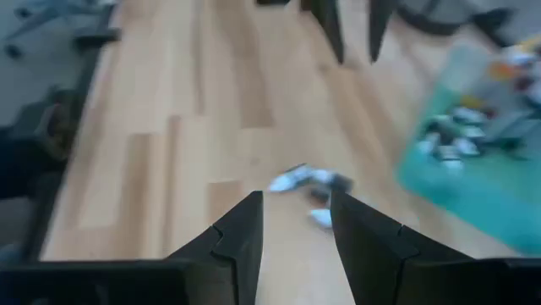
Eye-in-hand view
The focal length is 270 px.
**Question:** Is pixel (272, 218) farther from the camera than pixel (398, 113)?
**Answer:** No.

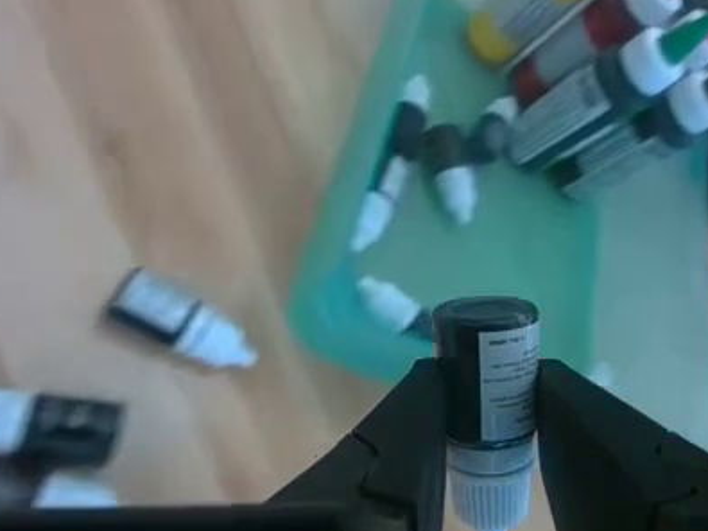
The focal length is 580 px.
**Question:** Is pixel (696, 137) farther from the camera than pixel (81, 198)?
**Answer:** Yes.

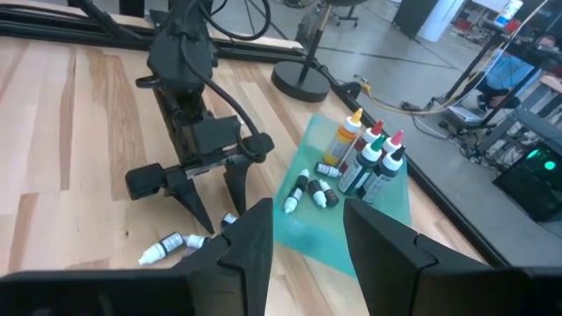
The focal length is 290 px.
**Question:** Is pixel (449, 106) farther from the camera than pixel (363, 18)?
**Answer:** No.

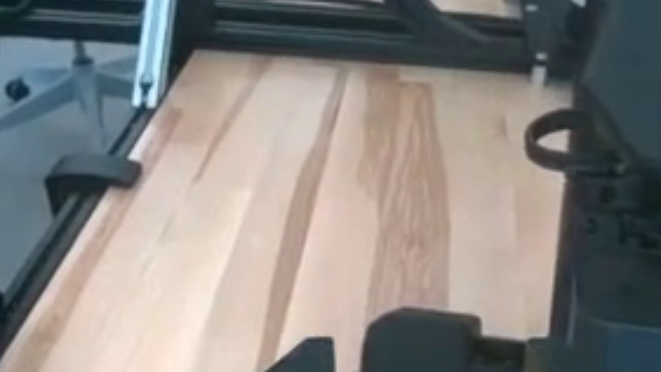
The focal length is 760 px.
**Question:** Is pixel (201, 57) farther from the camera than pixel (405, 295)?
**Answer:** Yes.

